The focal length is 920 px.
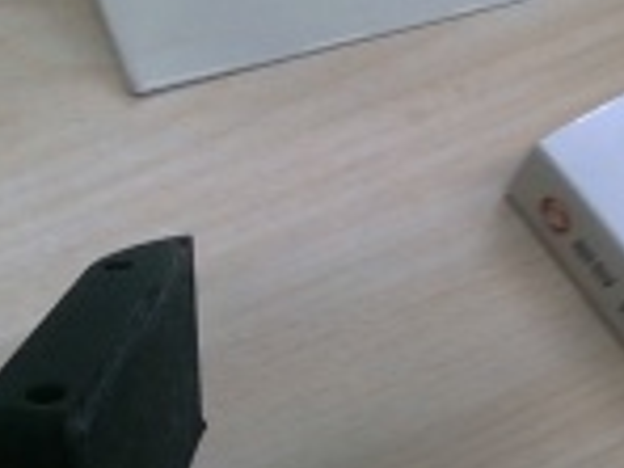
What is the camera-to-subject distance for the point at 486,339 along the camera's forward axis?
14.1 centimetres

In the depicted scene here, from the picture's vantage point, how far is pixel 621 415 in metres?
0.14

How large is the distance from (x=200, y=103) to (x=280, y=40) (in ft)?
0.06

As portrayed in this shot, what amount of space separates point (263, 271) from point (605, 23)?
86mm

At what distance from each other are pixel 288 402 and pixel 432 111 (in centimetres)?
5.9

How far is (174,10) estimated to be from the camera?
163 mm

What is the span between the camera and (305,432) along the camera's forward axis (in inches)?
5.18

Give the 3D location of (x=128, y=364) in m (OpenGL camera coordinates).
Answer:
(-0.014, -0.010, -0.072)

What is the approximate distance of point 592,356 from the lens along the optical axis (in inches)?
5.60

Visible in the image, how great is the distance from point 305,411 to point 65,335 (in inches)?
2.57

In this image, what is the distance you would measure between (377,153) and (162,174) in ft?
0.12

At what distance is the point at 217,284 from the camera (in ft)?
0.46

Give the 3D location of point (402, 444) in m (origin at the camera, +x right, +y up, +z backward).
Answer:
(0.013, -0.031, -0.132)

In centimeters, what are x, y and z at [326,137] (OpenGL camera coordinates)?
(0.3, 1.6, -15.5)

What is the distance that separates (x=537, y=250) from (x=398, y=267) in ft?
0.08

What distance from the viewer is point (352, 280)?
14.3cm

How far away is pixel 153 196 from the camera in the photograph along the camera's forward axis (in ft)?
0.48

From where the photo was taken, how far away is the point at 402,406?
135 millimetres

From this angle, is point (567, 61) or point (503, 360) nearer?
point (503, 360)
